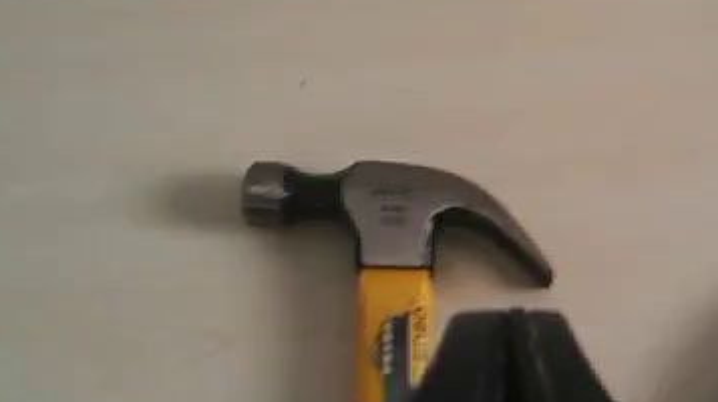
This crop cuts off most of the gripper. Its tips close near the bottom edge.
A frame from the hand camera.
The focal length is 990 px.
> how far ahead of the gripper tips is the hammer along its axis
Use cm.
19.2 cm
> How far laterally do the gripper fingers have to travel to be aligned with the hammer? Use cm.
left 3.8 cm
